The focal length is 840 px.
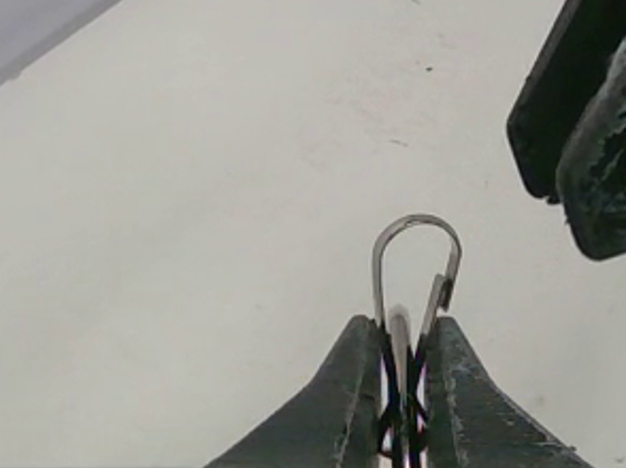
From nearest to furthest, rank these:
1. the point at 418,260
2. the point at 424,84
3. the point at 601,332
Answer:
the point at 601,332
the point at 418,260
the point at 424,84

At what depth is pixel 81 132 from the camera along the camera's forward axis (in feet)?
2.009

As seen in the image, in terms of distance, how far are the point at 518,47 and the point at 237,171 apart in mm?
224

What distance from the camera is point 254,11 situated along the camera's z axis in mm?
668

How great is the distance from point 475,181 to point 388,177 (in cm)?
5.7

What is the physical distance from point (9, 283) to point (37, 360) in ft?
0.205

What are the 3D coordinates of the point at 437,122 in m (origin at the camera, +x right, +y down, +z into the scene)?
(0.086, -0.077, 0.569)

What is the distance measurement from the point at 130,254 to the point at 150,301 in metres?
0.040

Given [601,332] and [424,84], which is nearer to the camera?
[601,332]

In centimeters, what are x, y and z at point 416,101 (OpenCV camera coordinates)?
(7.4, -9.4, 58.4)

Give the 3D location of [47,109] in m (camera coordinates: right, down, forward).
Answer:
(-0.190, -0.091, 0.631)

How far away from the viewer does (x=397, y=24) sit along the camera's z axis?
636 millimetres

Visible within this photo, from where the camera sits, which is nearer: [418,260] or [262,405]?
[262,405]

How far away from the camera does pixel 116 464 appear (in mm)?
455

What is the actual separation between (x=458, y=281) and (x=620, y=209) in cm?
39.7

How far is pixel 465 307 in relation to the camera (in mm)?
478

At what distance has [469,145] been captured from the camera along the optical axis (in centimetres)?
55.1

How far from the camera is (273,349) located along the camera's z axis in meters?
0.483

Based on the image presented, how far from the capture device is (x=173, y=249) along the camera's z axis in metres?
0.536

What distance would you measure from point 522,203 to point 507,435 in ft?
1.456

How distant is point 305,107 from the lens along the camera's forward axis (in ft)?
1.954

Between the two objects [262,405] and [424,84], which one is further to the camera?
[424,84]

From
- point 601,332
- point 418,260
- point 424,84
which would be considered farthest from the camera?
point 424,84
